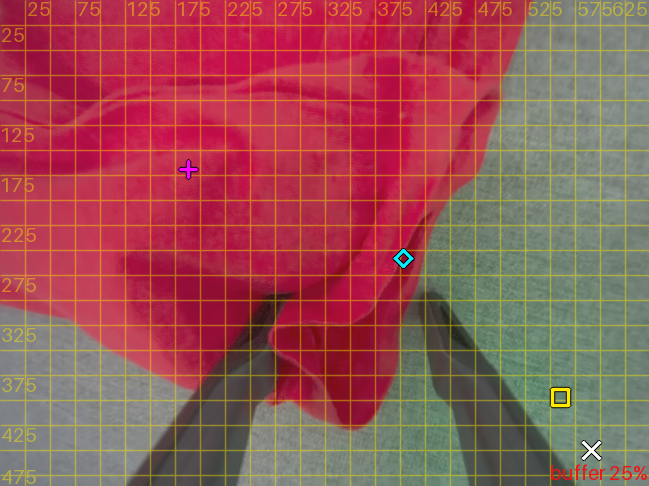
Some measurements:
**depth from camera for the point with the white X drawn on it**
93 mm

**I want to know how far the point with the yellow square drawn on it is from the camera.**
92 mm

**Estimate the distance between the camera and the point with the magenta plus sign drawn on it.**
85 mm

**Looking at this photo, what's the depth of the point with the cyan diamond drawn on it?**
87 mm

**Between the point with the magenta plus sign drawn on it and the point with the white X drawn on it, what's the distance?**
141 mm

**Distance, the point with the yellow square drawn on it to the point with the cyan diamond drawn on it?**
64 mm

